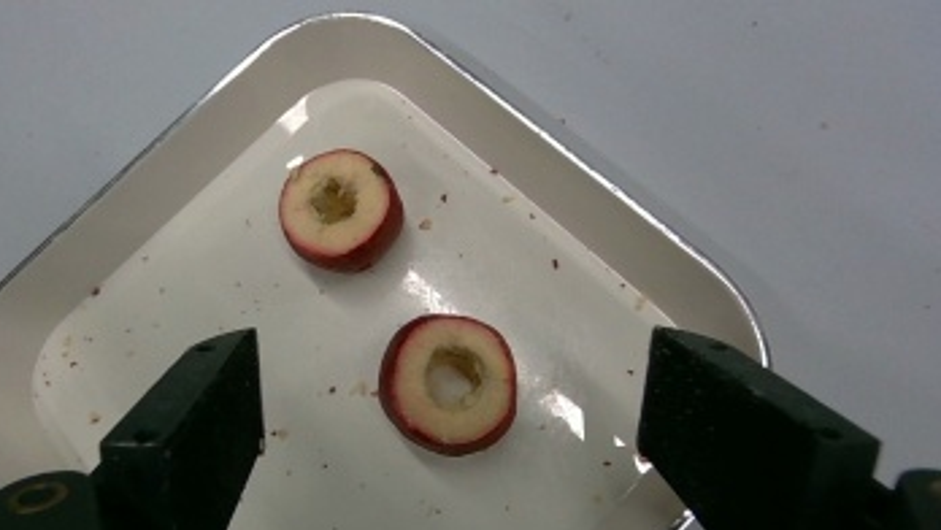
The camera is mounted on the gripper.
The fruit slice at (444, 366) measures 2.8 cm across.
The camera is separated from the fruit slice at (444, 366) by 12.6 cm.
